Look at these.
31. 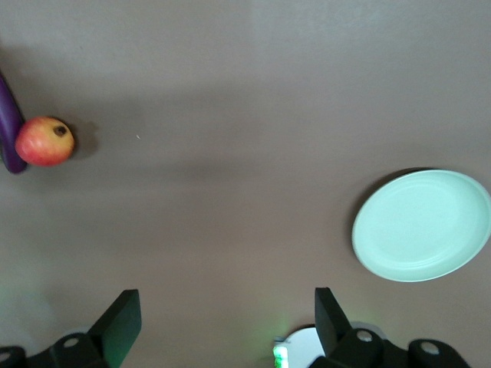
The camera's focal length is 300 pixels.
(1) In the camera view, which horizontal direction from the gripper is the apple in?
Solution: Left
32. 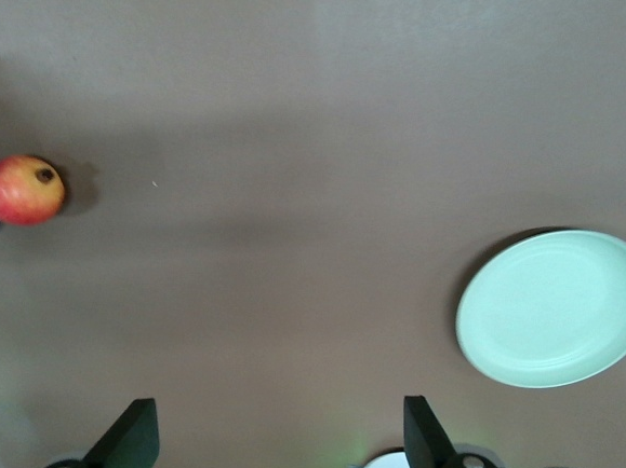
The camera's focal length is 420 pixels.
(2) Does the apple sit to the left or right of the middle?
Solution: Left
